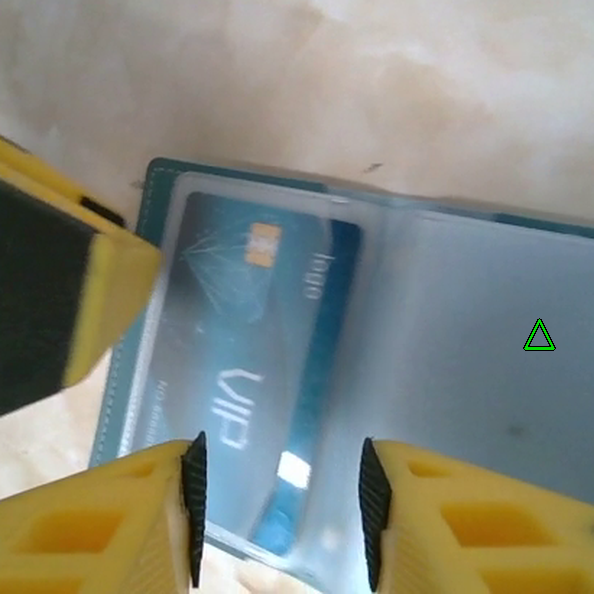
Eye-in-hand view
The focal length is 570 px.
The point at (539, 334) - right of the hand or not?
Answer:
Yes.
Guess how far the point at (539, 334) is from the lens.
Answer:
It's roughly 123 millimetres from the lens.
